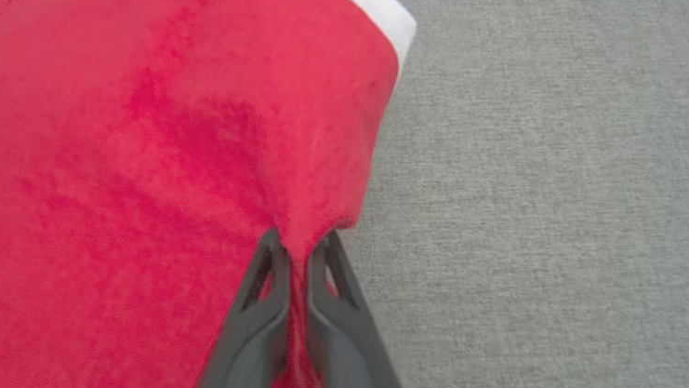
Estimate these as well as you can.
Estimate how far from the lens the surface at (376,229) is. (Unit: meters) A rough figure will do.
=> 0.16
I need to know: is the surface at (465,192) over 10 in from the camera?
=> no
